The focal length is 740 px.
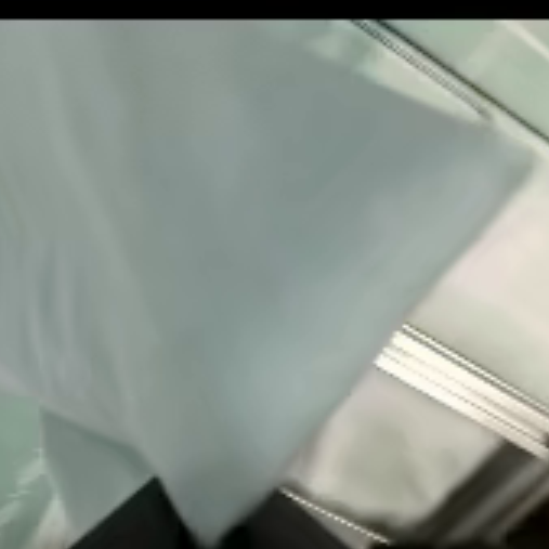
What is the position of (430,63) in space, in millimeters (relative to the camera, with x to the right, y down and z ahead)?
(67, -92, 343)

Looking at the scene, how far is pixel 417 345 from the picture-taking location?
393 mm

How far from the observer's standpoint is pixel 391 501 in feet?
1.41

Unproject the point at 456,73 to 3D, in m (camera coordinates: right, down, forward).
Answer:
(0.079, -0.088, 0.347)

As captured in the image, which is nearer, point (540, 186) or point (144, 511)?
point (144, 511)

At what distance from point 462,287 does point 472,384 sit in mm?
57

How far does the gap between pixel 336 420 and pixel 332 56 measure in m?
0.19

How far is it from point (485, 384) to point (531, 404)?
0.095ft

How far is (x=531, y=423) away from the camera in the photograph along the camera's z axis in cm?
41.6

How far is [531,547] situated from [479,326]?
15.2 centimetres

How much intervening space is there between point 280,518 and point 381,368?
0.841 ft

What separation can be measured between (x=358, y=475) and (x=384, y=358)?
0.239ft

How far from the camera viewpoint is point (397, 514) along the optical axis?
0.43 meters

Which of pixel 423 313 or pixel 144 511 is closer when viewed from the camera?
pixel 144 511

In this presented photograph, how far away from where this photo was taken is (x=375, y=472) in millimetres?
419

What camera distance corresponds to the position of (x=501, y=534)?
443 mm

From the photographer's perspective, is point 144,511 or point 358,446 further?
point 358,446

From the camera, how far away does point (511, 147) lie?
0.36 metres

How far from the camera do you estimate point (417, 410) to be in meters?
0.41

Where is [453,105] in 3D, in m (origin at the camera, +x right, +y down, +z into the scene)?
(0.080, -0.076, 0.355)

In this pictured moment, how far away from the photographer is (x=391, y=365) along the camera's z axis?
397 millimetres
